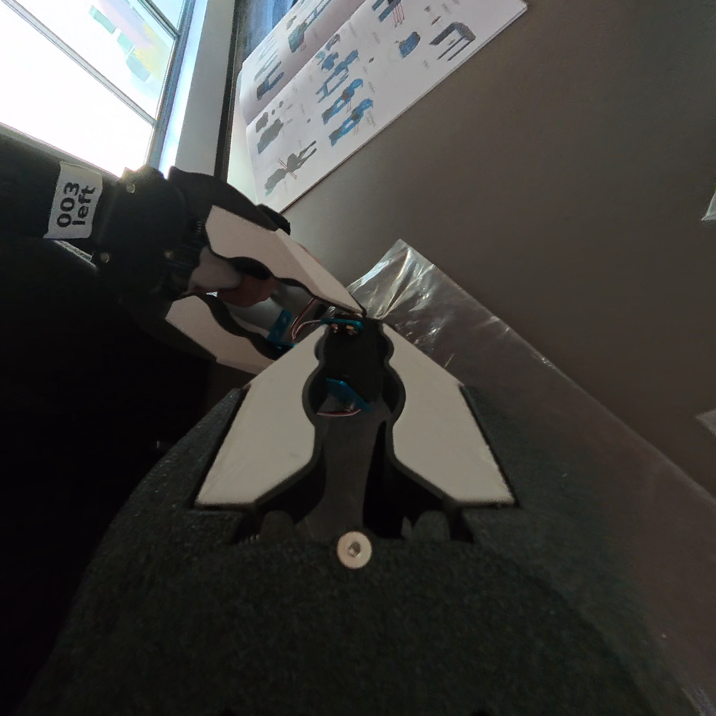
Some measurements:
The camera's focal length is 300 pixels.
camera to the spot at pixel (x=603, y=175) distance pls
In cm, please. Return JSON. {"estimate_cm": 16.4}
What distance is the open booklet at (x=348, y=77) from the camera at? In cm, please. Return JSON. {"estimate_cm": 32.1}
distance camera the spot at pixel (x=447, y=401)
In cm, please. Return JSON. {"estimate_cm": 8.9}
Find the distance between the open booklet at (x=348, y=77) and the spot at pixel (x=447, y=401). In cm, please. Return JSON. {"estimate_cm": 39.1}
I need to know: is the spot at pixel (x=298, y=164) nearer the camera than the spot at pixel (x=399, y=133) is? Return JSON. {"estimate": false}
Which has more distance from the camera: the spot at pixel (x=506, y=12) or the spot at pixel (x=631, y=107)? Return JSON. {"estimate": "spot at pixel (x=506, y=12)"}
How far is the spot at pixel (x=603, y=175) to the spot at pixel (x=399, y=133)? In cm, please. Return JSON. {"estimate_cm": 16.7}
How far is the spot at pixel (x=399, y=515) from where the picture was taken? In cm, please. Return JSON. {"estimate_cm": 17.2}
